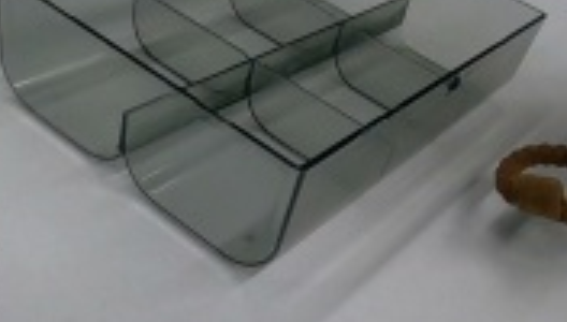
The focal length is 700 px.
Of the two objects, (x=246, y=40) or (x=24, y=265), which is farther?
(x=246, y=40)

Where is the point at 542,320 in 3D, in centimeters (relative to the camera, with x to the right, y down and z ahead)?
(8.3, 5.1, 22.2)

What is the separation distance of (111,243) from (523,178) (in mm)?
132

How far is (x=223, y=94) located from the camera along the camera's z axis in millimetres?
255

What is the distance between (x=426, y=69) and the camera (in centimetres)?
33.5

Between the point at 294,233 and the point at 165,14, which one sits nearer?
the point at 294,233

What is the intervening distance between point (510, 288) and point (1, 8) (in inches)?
7.41

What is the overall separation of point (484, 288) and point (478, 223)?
33 millimetres

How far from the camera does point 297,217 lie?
0.20 m

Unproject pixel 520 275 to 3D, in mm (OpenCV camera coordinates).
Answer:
(81, 39, 236)

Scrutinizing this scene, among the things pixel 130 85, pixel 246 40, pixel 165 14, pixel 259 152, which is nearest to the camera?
pixel 259 152

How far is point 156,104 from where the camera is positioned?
0.657 feet

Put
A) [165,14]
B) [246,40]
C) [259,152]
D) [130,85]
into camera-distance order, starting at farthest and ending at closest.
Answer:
[246,40]
[165,14]
[130,85]
[259,152]

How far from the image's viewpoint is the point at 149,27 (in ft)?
0.91

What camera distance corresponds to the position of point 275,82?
0.914ft

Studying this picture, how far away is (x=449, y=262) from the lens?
0.766 ft

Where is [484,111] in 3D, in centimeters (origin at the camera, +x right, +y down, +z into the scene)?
(9.0, -2.2, 31.9)

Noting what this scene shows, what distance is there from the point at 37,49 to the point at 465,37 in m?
0.19

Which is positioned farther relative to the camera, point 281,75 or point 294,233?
point 281,75

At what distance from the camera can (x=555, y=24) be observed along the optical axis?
16.51 inches

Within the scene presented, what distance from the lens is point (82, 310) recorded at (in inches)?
7.18

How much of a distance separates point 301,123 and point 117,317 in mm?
116
